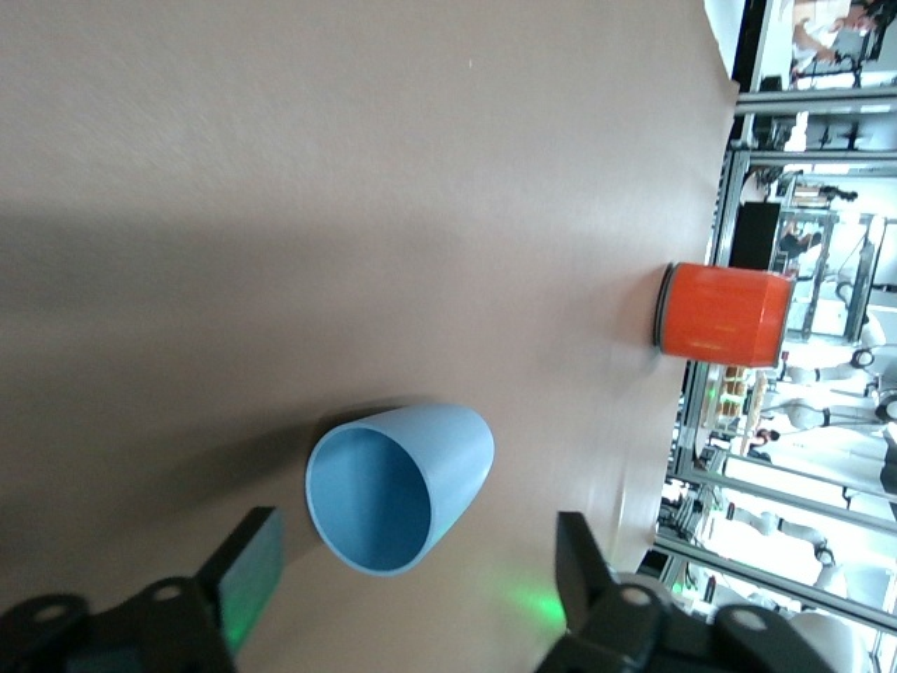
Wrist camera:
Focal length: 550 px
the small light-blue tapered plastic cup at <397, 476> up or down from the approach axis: Down.
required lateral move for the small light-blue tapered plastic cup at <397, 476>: Left.
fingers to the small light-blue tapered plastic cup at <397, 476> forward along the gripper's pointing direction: 175 mm.
